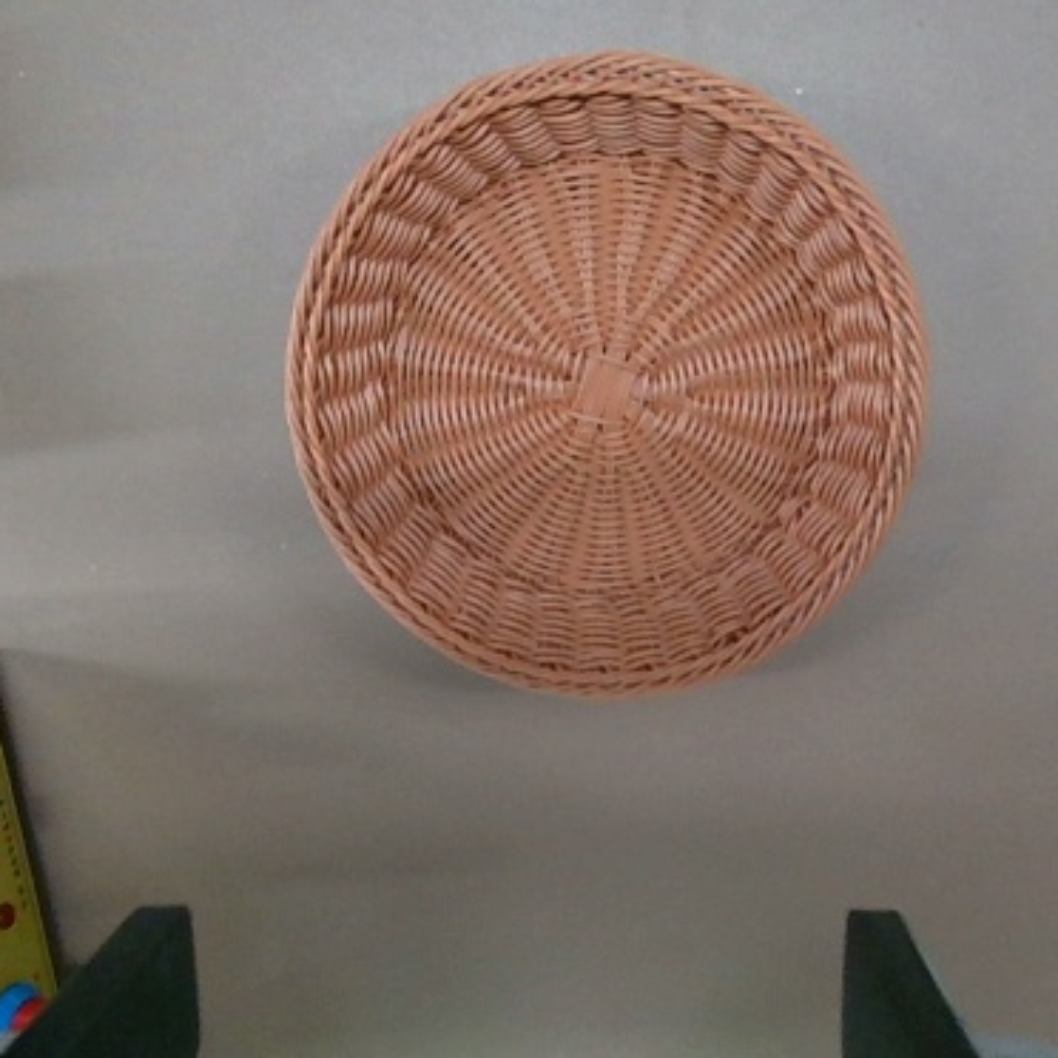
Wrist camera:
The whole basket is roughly 11.3 inches across.
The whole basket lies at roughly 21.2 inches from the camera.
